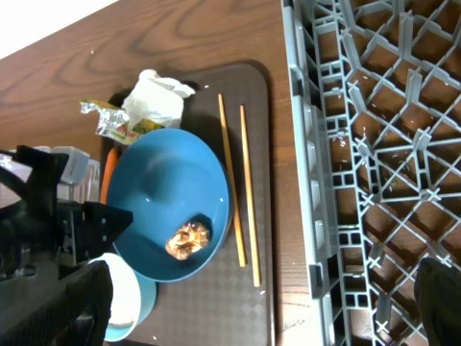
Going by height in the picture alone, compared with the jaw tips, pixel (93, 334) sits lower.
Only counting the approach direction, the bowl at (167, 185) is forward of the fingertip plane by 34 cm.
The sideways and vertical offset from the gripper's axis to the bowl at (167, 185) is 15 cm left and 14 cm down.
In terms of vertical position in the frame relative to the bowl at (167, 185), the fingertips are further down.
